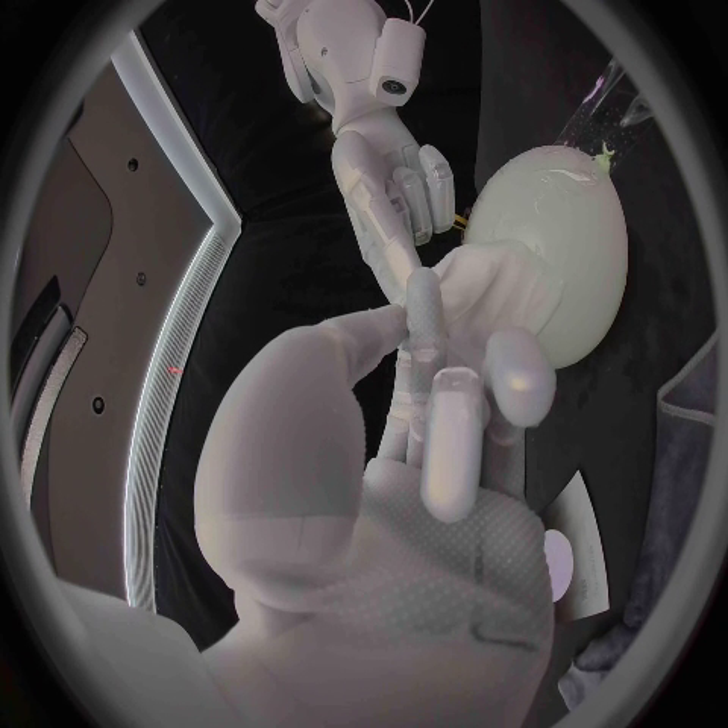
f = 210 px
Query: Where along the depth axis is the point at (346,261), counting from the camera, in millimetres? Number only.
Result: 944
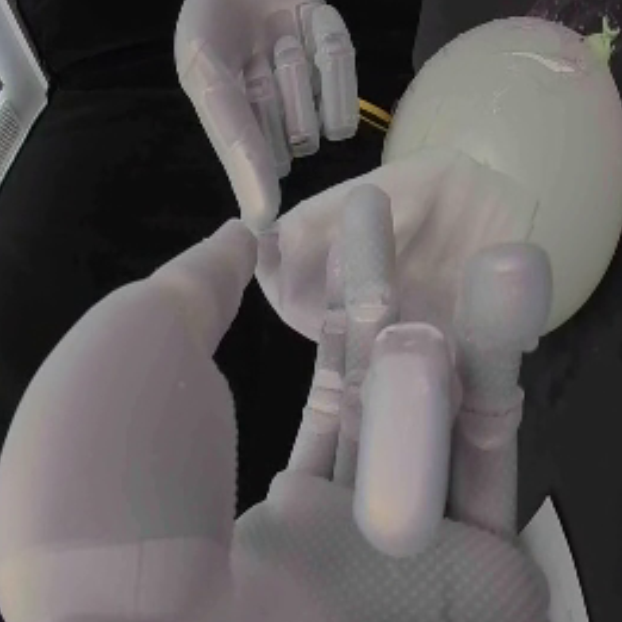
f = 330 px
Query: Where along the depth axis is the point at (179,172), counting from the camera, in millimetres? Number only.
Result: 919
